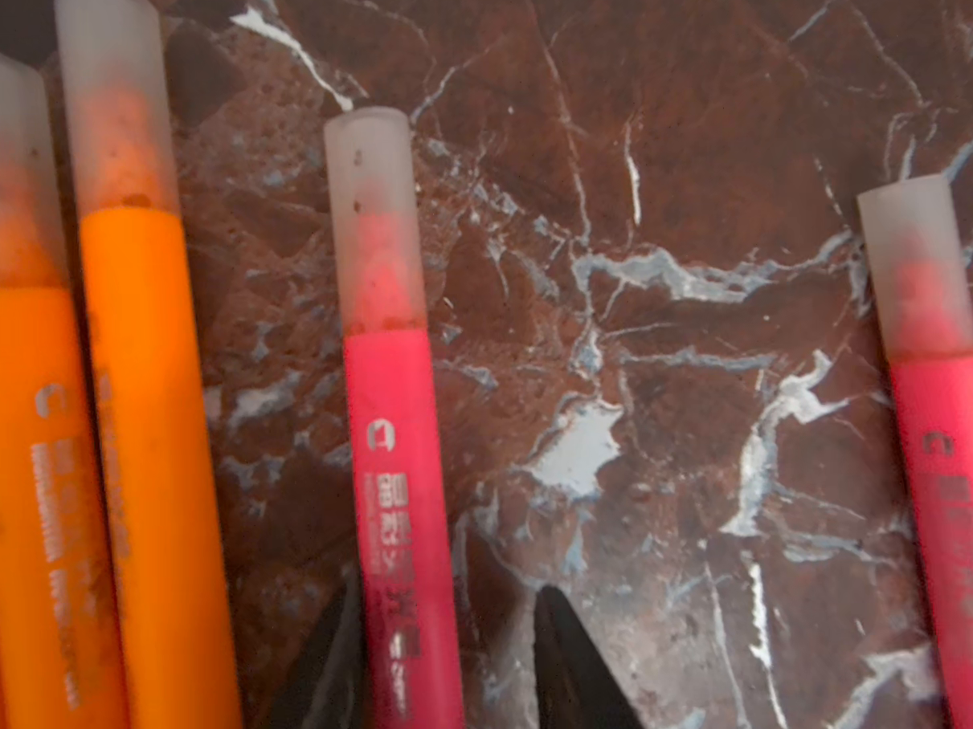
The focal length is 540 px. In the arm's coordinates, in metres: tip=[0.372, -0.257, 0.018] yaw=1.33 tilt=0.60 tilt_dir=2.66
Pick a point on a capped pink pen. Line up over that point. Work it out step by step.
Capped pink pen: at (398, 467)
Going straight down, the gripper lands at: (445, 624)
Error right in the image ~ -0.009 m
Error up in the image ~ 0.026 m
Image right, in the arm's axes = (cos(yaw), sin(yaw)) = (cos(1.33), sin(1.33)) = (0.238, 0.971)
Image up, in the arm's axes = (-sin(yaw), cos(yaw)) = (-0.971, 0.238)
Move = error right * image right + error up * image up = -0.009 * (0.238, 0.971) + 0.026 * (-0.971, 0.238) = (-0.027, -0.003) m
New position = tip + move = (0.372, -0.257) + (-0.027, -0.003) = (0.345, -0.260) m
Length of the move = sqrt((-0.027)**2 + (-0.003)**2) = 0.027 m
Lined up to begin with (within 0.02 m)? 0.027 >= 0.02, so no
